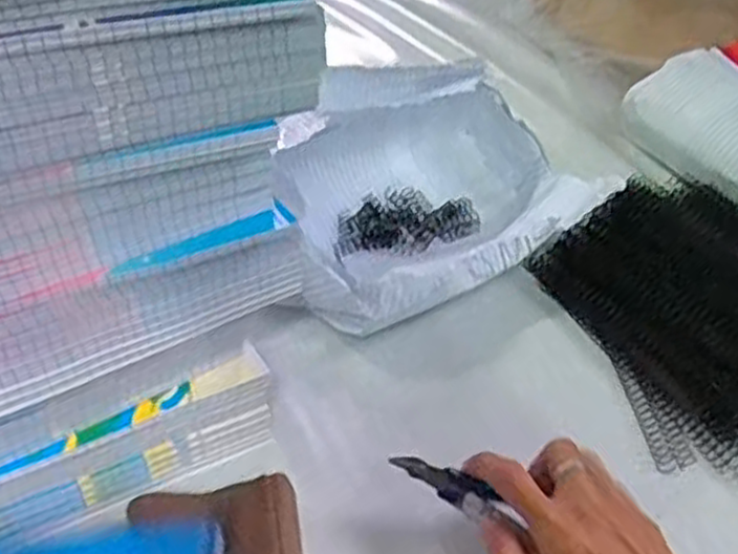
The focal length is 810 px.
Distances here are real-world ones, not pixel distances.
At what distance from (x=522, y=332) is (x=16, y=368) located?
0.36 meters

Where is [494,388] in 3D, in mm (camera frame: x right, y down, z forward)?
(89, 79, 575)

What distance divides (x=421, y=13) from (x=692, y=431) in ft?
2.36

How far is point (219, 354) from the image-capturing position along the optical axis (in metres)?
0.48

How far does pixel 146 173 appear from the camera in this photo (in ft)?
1.17

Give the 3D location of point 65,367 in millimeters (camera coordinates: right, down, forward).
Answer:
(-143, 43, 391)

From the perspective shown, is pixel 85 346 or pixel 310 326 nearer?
pixel 85 346

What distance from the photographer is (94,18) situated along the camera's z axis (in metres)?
0.30

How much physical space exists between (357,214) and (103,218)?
13.68 inches

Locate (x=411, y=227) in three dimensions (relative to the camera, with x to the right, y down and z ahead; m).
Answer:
(0.036, -0.043, 0.694)

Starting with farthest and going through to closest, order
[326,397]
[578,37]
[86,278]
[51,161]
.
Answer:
[578,37], [326,397], [86,278], [51,161]

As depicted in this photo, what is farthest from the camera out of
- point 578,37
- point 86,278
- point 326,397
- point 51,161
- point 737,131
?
point 578,37

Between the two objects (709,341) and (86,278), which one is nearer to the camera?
(86,278)

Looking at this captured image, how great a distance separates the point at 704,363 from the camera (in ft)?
1.85

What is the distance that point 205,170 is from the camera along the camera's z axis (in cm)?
37.8

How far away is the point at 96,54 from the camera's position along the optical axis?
31.2cm

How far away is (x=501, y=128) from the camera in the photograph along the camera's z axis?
73.4 cm

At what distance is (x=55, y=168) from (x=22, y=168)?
0.040 ft

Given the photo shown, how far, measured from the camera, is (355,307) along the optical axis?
0.58 meters

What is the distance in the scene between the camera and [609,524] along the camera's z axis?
40.3cm

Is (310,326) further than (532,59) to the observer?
No

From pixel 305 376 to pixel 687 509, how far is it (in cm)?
26.4

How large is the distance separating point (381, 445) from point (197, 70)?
280 millimetres
